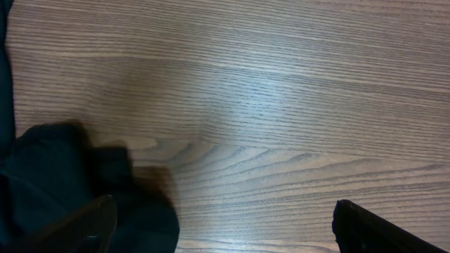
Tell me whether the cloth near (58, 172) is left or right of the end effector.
From what I can see, left.
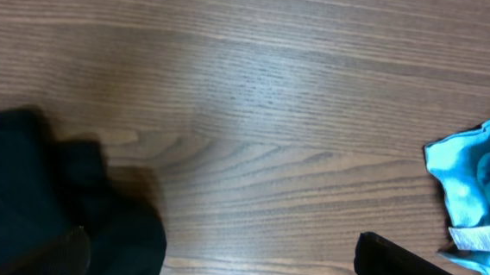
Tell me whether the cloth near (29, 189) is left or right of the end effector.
From what I can see, left.
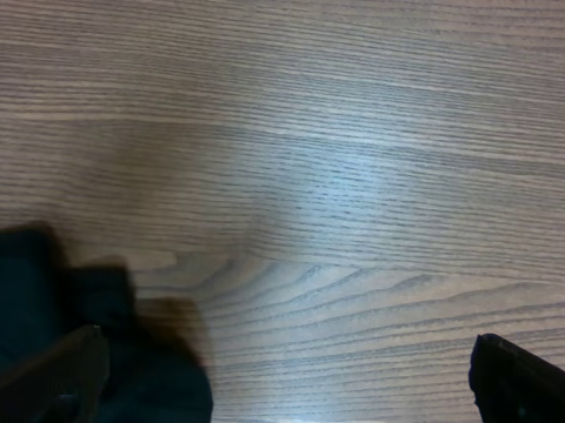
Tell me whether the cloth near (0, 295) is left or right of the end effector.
From what I can see, left.
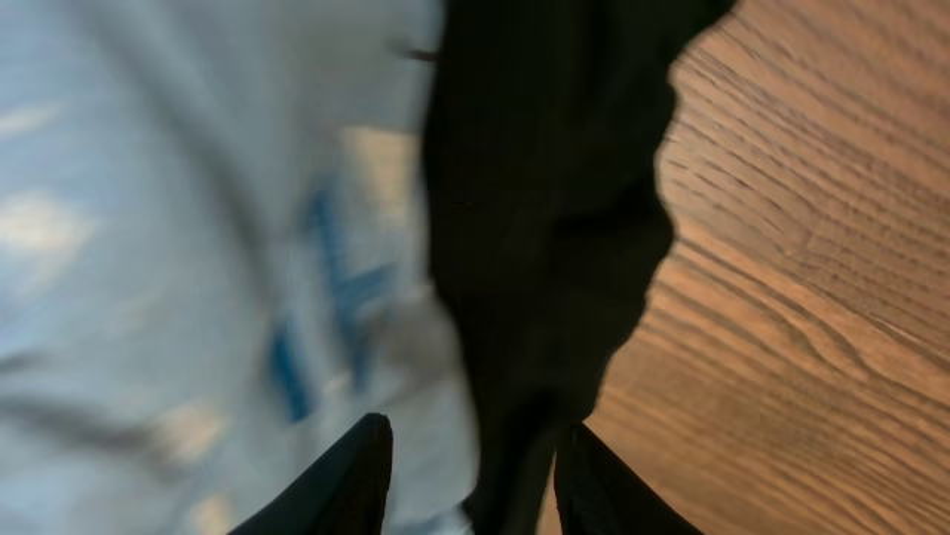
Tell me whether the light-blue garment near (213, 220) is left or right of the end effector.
From what I can see, left.
